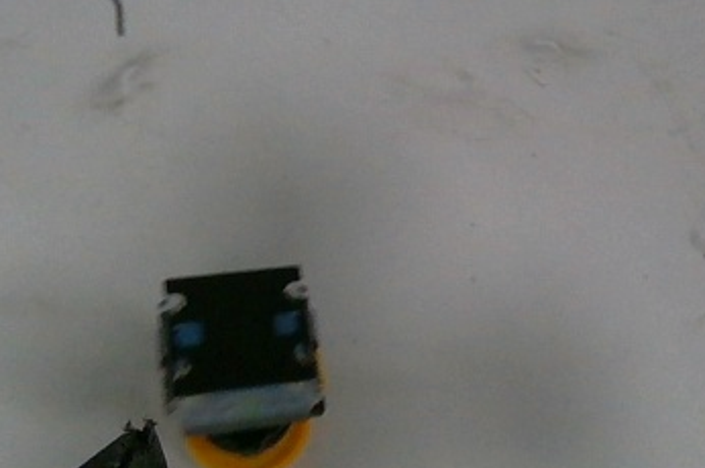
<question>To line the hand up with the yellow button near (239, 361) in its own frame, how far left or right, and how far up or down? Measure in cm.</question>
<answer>4.7 cm left; 4.0 cm down</answer>
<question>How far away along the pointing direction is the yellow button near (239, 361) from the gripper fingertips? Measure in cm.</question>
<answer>~7.0 cm</answer>
